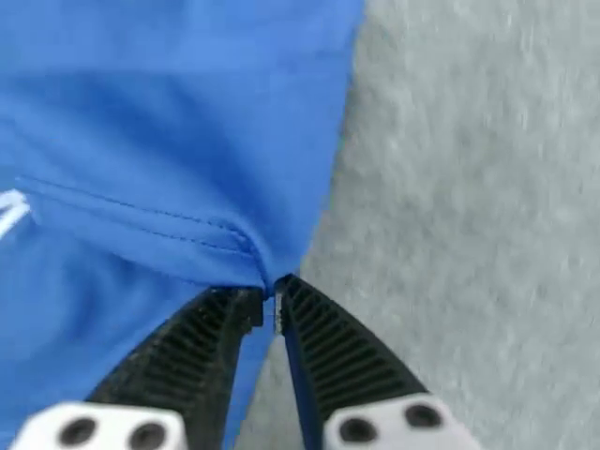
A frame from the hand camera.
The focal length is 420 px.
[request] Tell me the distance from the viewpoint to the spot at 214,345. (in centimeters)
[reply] 10.0 centimeters
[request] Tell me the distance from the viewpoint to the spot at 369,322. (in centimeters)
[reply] 22.4 centimeters
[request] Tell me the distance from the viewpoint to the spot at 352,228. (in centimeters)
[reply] 21.7 centimeters
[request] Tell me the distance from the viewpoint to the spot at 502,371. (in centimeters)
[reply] 24.6 centimeters
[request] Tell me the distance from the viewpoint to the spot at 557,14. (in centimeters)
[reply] 23.4 centimeters
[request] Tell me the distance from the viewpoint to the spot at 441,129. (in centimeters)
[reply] 22.4 centimeters
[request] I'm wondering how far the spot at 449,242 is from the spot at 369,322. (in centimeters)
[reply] 6.1 centimeters
